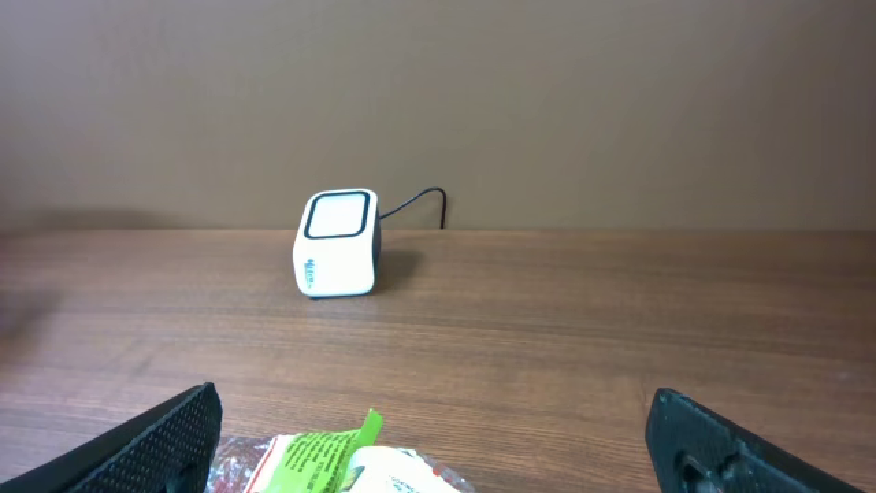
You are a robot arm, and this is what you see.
how should u move the fingers to reach the green packet at (305, 460) (side, height, depth)
Answer:
left by 0.077 m, then down by 0.155 m, then forward by 0.114 m
